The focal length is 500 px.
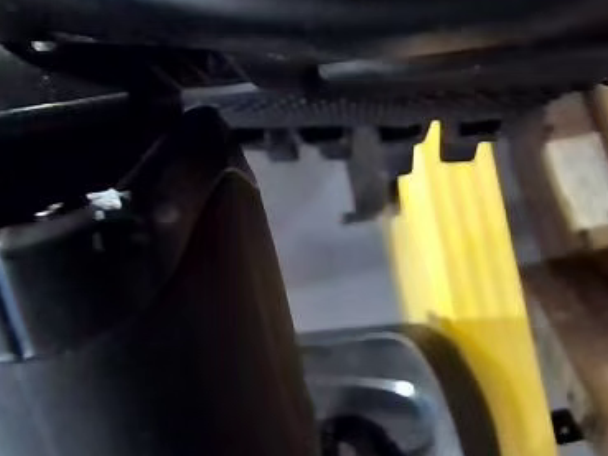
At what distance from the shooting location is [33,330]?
0.055 m

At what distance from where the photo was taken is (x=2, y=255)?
5.0 cm

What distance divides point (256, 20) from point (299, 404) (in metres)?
0.060

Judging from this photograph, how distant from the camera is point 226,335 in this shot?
0.221ft

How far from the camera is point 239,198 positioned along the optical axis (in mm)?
73

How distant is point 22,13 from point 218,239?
0.036 meters

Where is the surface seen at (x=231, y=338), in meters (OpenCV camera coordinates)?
(-0.010, 0.015, 0.068)

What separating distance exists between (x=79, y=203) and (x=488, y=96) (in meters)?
0.058

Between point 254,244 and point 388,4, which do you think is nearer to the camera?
point 388,4

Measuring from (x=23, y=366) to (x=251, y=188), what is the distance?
0.037m

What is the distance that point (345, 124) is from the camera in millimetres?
86

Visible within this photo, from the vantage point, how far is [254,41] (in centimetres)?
5.8

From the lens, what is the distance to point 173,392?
6.1 cm

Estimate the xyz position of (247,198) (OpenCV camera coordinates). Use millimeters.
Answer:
(-8, -4, 75)

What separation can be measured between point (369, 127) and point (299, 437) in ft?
0.175

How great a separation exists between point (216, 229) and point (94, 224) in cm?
1.8

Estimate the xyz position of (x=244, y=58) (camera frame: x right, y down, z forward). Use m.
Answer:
(-0.008, -0.022, 0.063)

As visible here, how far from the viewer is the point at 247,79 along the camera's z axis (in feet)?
0.230

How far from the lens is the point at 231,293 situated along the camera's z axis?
6.9 centimetres
